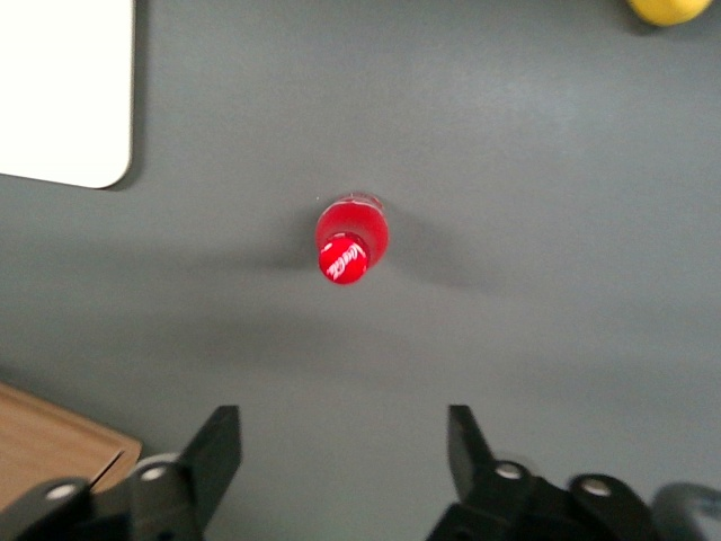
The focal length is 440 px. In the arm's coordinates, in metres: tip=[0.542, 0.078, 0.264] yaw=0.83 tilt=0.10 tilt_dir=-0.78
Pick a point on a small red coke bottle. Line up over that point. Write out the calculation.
Small red coke bottle: at (341, 247)
Where the gripper would land: (357, 262)
Offset right in the picture ≈ -0.002 m
Offset up in the picture ≈ 0.047 m
Picture right, in the arm's axes = (cos(yaw), sin(yaw)) = (cos(0.83), sin(0.83)) = (0.675, 0.738)
Picture up, in the arm's axes = (-sin(yaw), cos(yaw)) = (-0.738, 0.675)
Move = offset right × picture right + offset up × picture up = -0.002 × (0.675, 0.738) + 0.047 × (-0.738, 0.675) = (-0.036, 0.030) m
New position = tip + move = (0.542, 0.078) + (-0.036, 0.030) = (0.506, 0.108) m
Distance to move = √((-0.036)² + 0.030²) = 0.047 m
Already lined up (within 0.02 m)? 0.047 ≥ 0.02, so no
